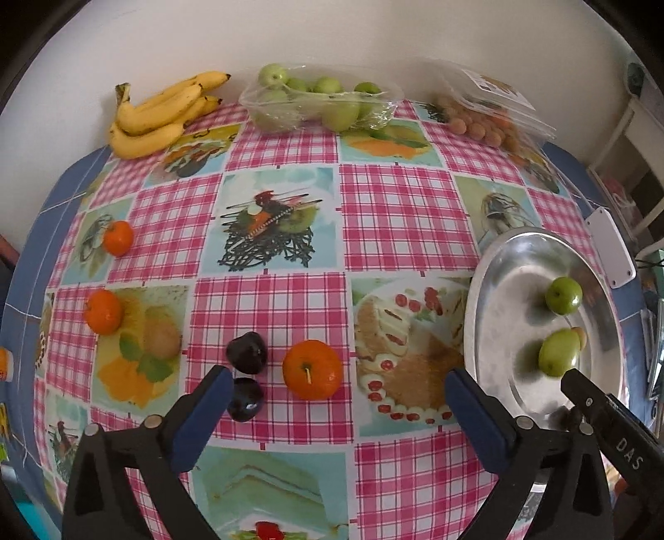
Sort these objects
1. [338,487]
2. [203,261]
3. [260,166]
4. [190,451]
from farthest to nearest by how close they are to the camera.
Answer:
[260,166], [203,261], [338,487], [190,451]

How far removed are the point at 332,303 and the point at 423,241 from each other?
0.10m

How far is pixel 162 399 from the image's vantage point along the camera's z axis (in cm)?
14.7

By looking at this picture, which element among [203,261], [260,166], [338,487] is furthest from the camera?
[260,166]

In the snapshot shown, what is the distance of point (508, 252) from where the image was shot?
0.18 metres

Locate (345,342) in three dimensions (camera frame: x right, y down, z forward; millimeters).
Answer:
(6, 34, 170)

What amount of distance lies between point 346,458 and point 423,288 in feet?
0.44

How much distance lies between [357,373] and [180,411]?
0.12 metres

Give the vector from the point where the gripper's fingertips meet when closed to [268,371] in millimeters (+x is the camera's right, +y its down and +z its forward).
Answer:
(-45, 18, 31)

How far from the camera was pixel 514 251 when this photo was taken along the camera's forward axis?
0.18 metres

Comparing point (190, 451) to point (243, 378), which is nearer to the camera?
point (190, 451)

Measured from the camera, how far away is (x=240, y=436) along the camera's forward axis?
142 millimetres

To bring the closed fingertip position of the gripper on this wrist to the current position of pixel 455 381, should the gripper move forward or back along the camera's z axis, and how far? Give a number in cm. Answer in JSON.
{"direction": "back", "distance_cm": 3.8}

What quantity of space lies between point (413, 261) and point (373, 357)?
0.08m

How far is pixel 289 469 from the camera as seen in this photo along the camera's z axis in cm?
13.6

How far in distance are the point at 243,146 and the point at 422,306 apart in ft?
0.84

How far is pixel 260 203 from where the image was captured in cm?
21.4

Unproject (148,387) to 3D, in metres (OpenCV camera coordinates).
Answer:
(-0.146, 0.075, 0.149)

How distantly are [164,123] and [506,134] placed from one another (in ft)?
1.61

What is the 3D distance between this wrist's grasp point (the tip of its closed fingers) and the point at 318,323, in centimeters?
4.7

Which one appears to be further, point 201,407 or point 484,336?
point 484,336

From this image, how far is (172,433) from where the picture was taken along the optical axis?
0.187 feet

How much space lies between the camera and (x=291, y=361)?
0.460 feet

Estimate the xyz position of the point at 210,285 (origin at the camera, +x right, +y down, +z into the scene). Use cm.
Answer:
(-9.9, -0.5, 18.3)

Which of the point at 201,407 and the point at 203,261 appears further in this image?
the point at 203,261

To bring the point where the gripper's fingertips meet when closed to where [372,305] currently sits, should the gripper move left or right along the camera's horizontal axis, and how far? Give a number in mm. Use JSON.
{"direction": "right", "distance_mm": 26}

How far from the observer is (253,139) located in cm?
25.5
